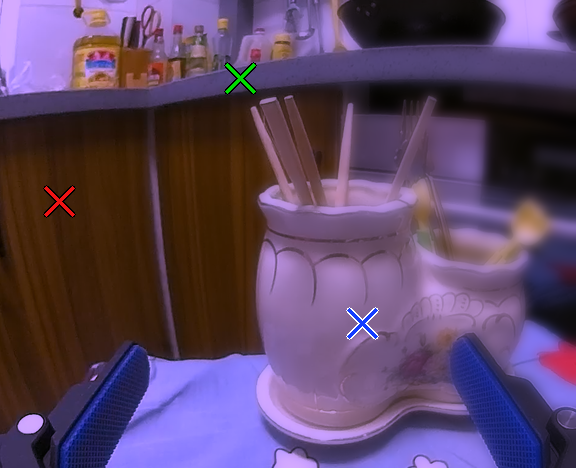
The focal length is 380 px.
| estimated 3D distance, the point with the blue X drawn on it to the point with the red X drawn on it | 68 cm |
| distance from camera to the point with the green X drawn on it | 56 cm |
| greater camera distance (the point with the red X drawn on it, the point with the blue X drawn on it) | The point with the red X drawn on it |
